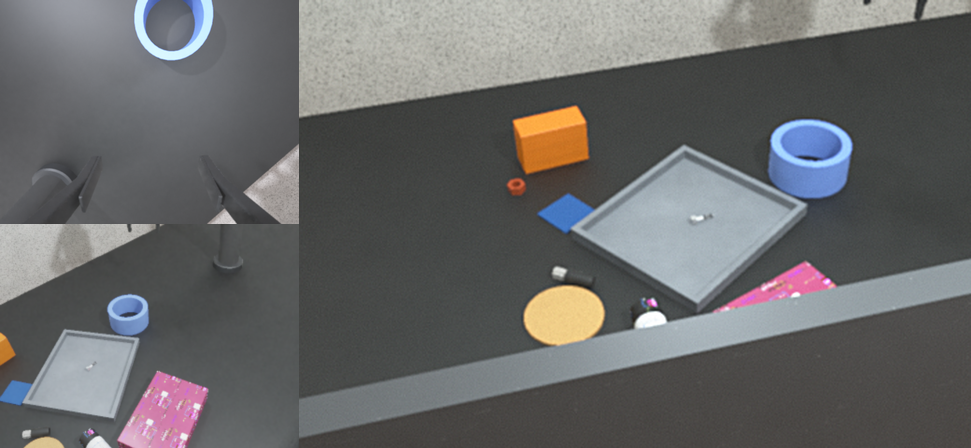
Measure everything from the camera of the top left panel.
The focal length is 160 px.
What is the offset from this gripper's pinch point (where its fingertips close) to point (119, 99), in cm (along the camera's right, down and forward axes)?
(-5.5, -5.5, 18.5)

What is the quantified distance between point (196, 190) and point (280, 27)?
1.088 feet

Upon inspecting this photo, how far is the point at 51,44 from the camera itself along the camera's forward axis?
26.1cm

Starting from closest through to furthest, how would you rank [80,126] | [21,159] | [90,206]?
[80,126] → [21,159] → [90,206]

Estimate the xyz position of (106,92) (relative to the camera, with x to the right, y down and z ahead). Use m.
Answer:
(-0.077, -0.034, 0.283)

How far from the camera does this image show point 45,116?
302mm

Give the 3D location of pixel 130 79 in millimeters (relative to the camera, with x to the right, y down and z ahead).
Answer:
(-33, -56, 274)

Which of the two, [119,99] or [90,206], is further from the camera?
[90,206]

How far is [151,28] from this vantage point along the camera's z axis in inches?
9.73

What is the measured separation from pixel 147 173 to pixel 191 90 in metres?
0.194

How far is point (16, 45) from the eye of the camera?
26.3cm

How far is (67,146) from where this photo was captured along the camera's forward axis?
322 mm

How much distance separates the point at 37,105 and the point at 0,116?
3.25 inches

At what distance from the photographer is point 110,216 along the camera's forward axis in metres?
0.380

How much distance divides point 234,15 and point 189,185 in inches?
12.69

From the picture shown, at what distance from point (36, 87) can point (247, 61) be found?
363 millimetres

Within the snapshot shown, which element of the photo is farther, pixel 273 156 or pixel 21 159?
pixel 21 159

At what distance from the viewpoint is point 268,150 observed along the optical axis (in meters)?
0.307

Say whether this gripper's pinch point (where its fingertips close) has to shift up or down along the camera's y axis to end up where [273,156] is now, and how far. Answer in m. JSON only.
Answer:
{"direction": "down", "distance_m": 0.054}

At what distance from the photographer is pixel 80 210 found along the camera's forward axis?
14.87 inches

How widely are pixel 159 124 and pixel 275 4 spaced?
0.831ft

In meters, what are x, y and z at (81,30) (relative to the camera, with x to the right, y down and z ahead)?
(-0.107, -0.129, 0.252)

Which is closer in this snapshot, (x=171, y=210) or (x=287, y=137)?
(x=287, y=137)

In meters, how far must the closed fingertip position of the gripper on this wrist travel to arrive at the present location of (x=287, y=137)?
0.323

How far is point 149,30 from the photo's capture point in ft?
0.815

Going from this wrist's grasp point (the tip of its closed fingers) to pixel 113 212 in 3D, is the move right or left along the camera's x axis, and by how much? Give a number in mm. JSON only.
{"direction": "left", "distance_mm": 85}

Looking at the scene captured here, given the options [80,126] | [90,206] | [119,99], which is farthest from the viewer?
[90,206]
